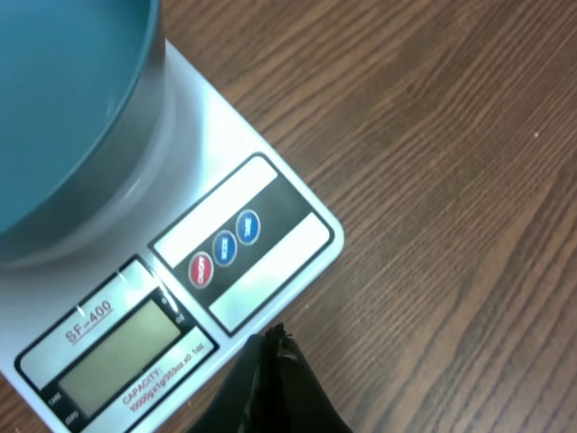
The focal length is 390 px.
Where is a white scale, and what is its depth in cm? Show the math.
Location: (108, 325)
Opposite edges: (11, 384), (263, 140)
Size in pixels = √((263 - 11)² + (384 - 140)²) = 351 px
Actual size ≈ 15.2 cm
Distance from the camera = focal length · actual size / size in pixels = 390 · 15.2 / 351 = 16.9 cm
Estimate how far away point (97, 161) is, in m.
0.11
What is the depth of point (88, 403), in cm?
16.4
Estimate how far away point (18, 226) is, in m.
0.10
